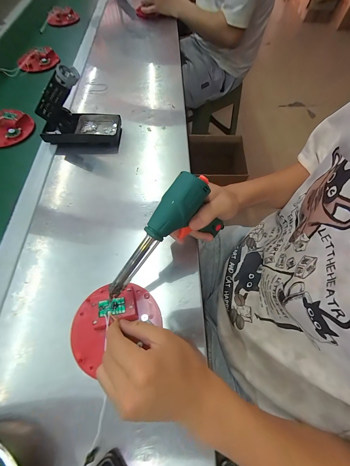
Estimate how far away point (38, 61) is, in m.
0.65
